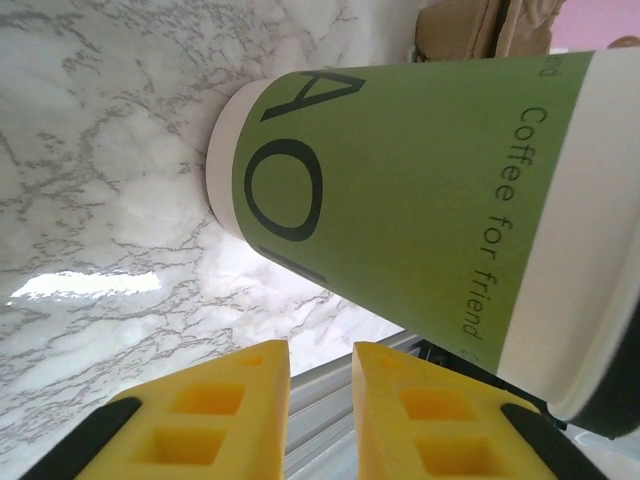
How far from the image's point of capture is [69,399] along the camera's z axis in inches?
4.38

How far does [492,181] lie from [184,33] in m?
0.092

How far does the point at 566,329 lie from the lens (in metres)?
0.063

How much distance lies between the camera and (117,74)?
0.097m

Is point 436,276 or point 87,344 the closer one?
point 436,276

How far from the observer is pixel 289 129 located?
0.324 ft

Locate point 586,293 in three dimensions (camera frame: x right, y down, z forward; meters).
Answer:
(0.042, 0.009, 0.060)

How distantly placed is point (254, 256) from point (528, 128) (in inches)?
4.52

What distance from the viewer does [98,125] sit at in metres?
0.097

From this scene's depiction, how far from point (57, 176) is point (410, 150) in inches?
3.24

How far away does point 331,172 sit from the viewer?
0.291 ft

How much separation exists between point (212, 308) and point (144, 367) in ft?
0.100

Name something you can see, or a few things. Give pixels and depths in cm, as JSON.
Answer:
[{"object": "green cup", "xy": [400, 200], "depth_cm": 7.8}]

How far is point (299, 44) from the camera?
0.476 ft

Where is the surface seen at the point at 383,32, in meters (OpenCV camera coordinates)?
(0.031, -0.100, 0.188)

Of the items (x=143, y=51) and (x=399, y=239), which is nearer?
(x=399, y=239)

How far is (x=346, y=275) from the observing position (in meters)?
0.095

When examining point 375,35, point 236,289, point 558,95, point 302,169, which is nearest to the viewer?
point 558,95
